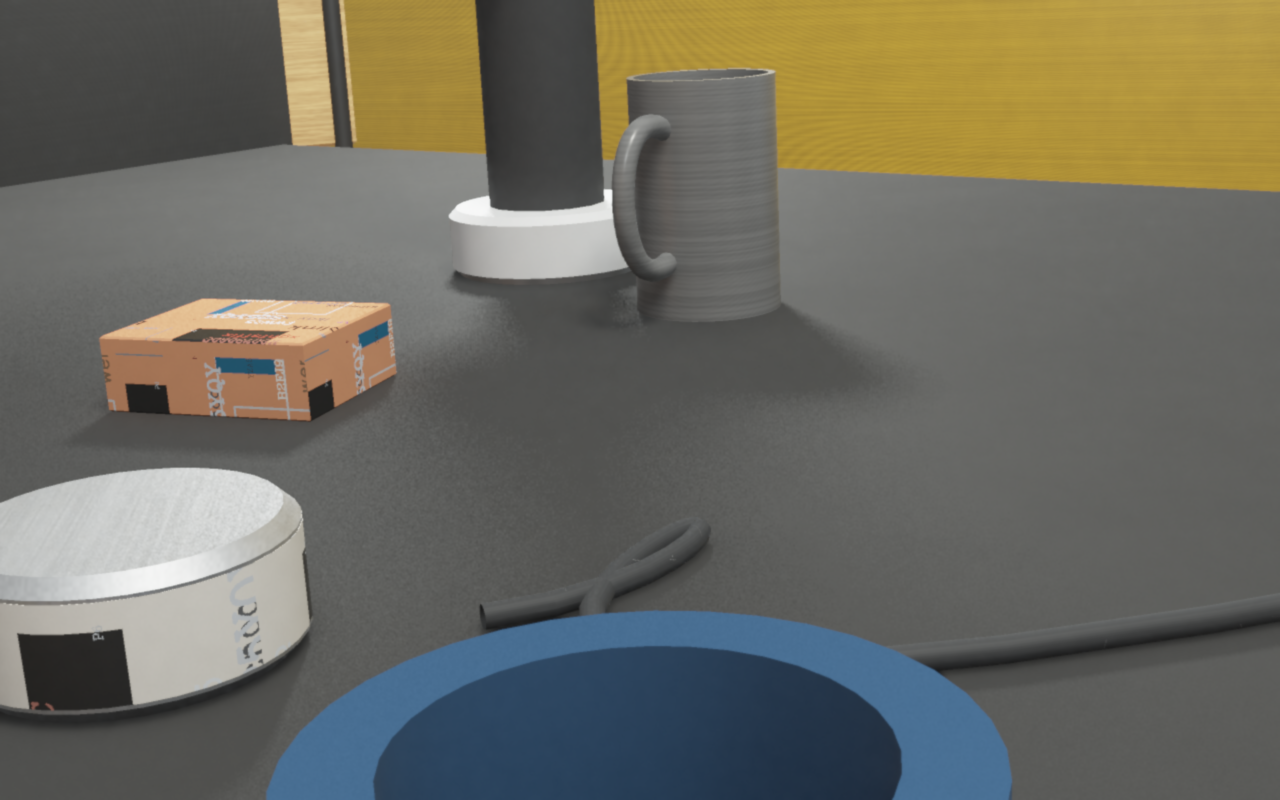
**Question:** From where this photo was taken, how far away is point column 151, row 680? Report lengths in centimetres. Answer in JSON.
**Answer:** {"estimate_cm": 35.5}

**Question:** Say how much deeper point column 653, row 87 sits than the box at column 249, row 359. Report lengths in centimetres. Answer in JSON.
**Answer:** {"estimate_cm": 11.0}

**Question:** How far from the camera would you say the can at column 146, row 592 is? Report lengths in centimetres. Answer in JSON.
**Answer:** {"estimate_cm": 35.1}

**Question:** What is the direct line distance between the mug at column 700, row 194 and the box at column 249, row 359? Report lengths in centimetres. Answer in JSON.
**Answer:** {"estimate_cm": 21.9}

